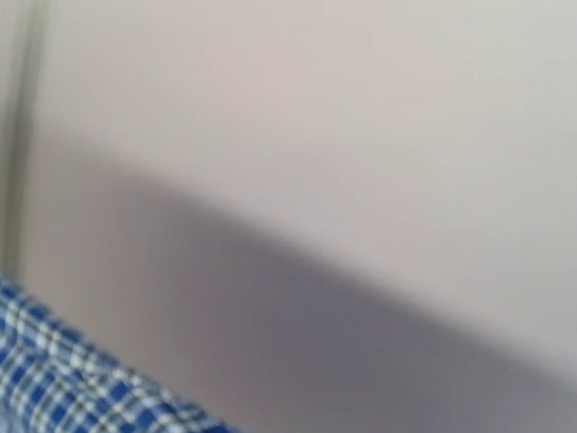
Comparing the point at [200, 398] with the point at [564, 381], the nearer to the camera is the point at [564, 381].
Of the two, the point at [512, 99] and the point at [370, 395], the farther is the point at [370, 395].
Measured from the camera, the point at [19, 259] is 91.0 cm away.
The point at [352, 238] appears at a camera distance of 53.3 cm.
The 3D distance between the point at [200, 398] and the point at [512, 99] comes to 52.6 cm.
